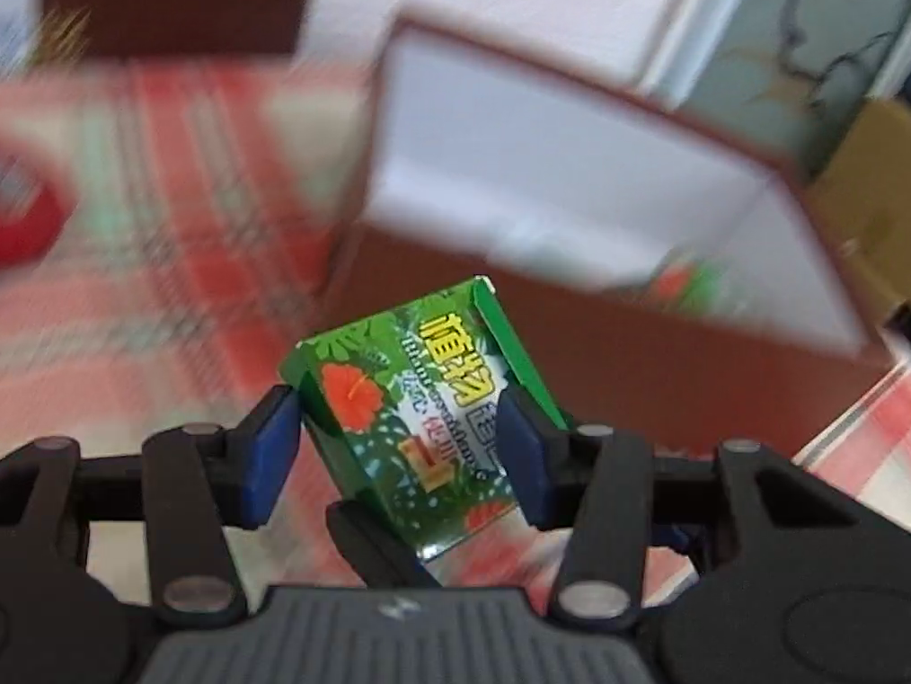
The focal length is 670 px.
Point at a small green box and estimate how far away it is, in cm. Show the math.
Location: (415, 386)
Endpoints: (374, 313), (492, 523)
Size in pixels = √((492 − 374)² + (523 − 313)²) = 241 px
Real size ≈ 5.4 cm
Depth = focal length × real size ÷ size in pixels = 670 × 5.4 ÷ 241 = 15.0 cm
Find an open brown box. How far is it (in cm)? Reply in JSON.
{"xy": [558, 169], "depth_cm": 40.2}
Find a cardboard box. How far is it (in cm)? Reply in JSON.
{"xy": [908, 198], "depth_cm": 101.8}
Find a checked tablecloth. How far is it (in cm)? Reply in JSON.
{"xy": [145, 296], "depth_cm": 28.8}
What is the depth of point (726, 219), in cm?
42.2
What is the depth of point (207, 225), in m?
0.33
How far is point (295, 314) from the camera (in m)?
0.31
